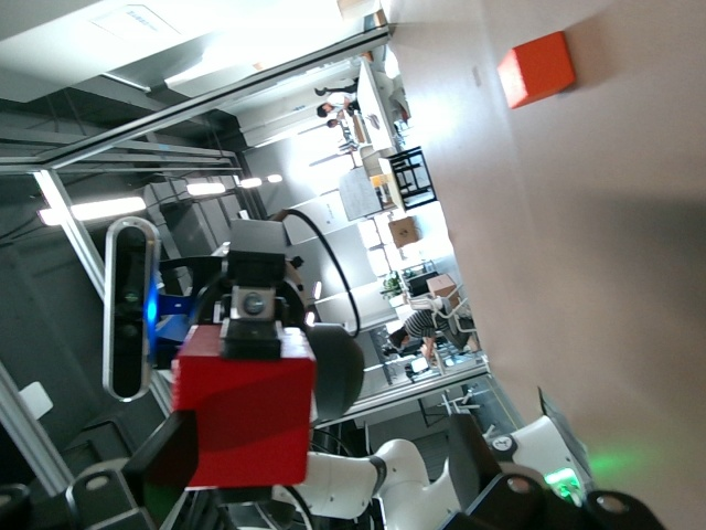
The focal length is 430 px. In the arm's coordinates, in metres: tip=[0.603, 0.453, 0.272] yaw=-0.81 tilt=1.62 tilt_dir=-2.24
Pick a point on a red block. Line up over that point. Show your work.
Red block: pixel (535, 71)
Going straight down, the gripper lands at: (327, 422)
Offset right in the image ≈ -0.103 m, ignoring height (the point only appears right of the landing spot because of the viewpoint)
Offset up in the image ≈ -0.289 m, ignoring height (the point only appears above the landing spot because of the viewpoint)
Image right, in the arm's axes = (cos(yaw), sin(yaw)) = (cos(-0.81), sin(-0.81)) = (0.689, -0.724)
Image up, in the arm's axes = (-sin(yaw), cos(yaw)) = (0.724, 0.689)
Move = offset right × image right + offset up × image up = -0.103 × (0.689, -0.724) + (-0.289) × (0.724, 0.689) = (-0.280, -0.125) m
New position = tip + move = (0.603, 0.453) + (-0.280, -0.125) = (0.323, 0.328) m
Distance to move = √((-0.280)² + (-0.125)²) = 0.307 m
Already lined up (within 0.02 m)? 0.307 ≥ 0.02, so no
